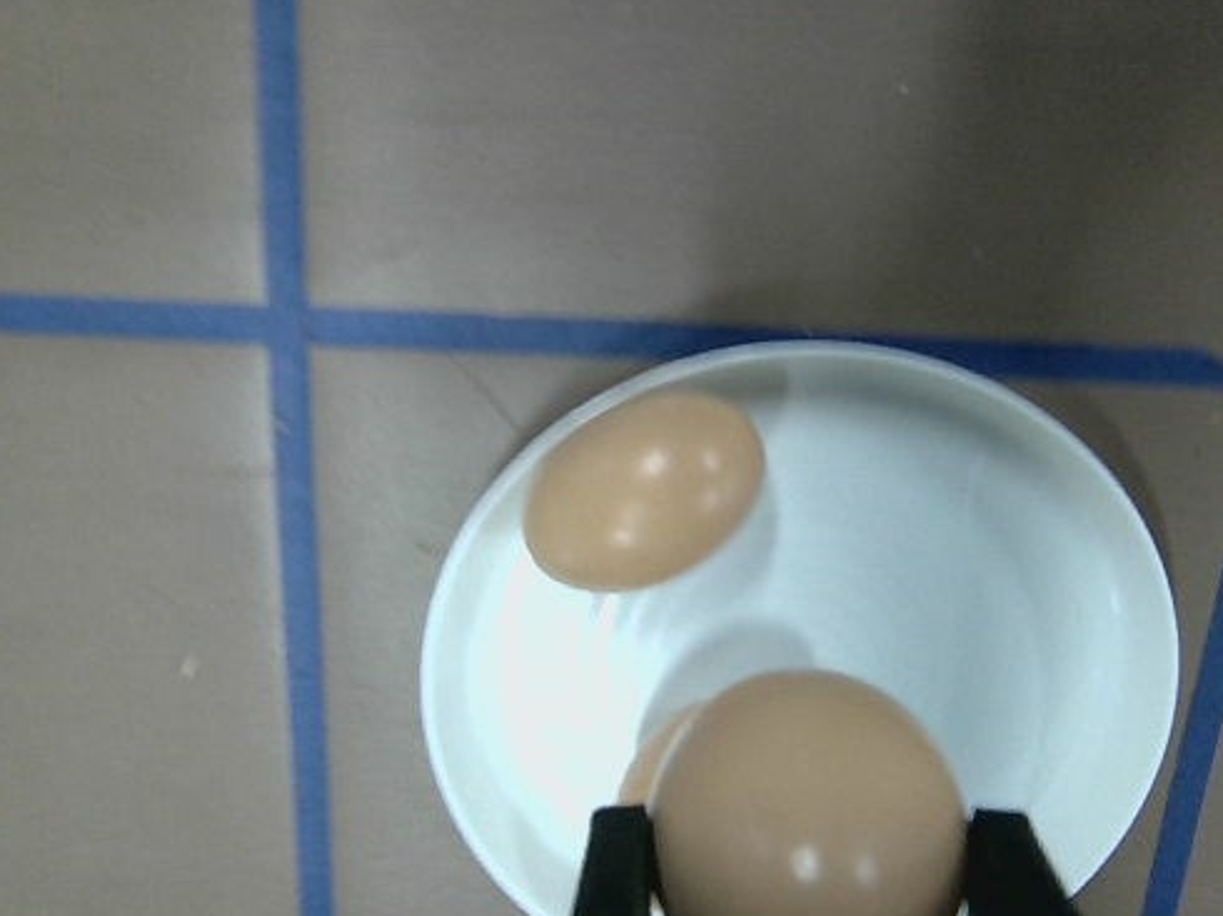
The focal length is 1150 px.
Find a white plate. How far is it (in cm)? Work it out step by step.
Position in the image: (934, 547)
Edges: (423, 652), (1170, 598)
Apparent span = √((1170 − 423)² + (652 − 598)²) = 749 px
Actual span ≈ 18.4 cm
Distance from the camera = focal length × actual span ÷ apparent span = 1150 × 18.4 ÷ 749 = 28.3 cm
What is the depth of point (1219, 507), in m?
0.288
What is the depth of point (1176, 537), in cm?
29.1
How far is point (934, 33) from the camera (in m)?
0.254
